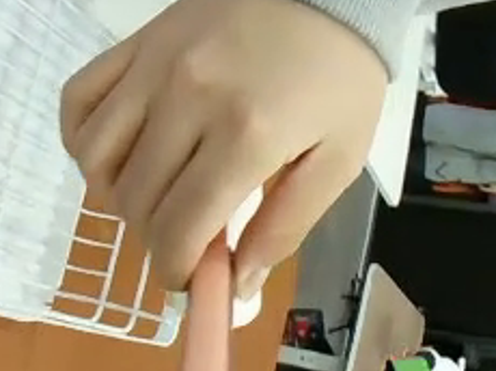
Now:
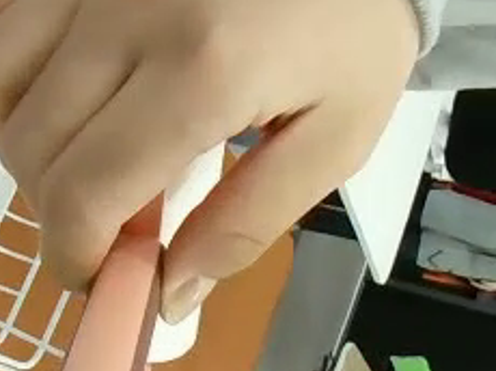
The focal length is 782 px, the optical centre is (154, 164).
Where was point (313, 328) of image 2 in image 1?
[338, 258]
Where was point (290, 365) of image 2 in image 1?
[321, 294]
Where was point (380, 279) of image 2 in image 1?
[393, 200]
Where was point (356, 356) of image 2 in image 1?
[383, 277]
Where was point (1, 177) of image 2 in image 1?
[72, 182]
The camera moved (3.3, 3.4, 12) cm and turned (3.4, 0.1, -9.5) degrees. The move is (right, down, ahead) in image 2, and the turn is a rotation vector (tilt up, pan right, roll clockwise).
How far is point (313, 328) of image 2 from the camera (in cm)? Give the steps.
Same point in image 1: (338, 258)
Lens distortion: too large to triangulate
Depth by eye ≈ 439.9 cm
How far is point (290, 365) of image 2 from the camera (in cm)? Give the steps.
Same point in image 1: (321, 294)
Lens distortion: too large to triangulate
Depth by eye ≈ 418.9 cm
